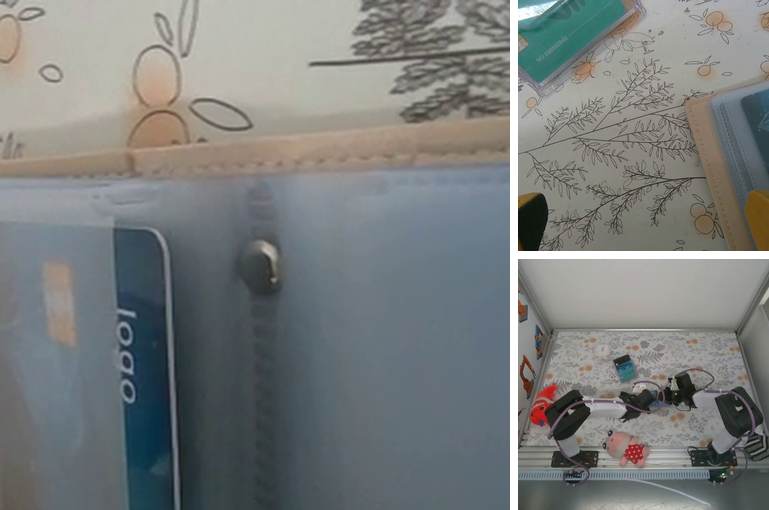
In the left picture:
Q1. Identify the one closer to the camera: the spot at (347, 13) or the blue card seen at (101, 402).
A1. the spot at (347, 13)

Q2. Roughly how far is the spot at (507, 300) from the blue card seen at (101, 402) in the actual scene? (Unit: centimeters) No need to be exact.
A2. approximately 6 cm

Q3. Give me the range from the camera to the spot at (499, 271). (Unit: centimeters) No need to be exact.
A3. approximately 8 cm

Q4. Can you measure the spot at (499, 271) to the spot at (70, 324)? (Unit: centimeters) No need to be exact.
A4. approximately 7 cm

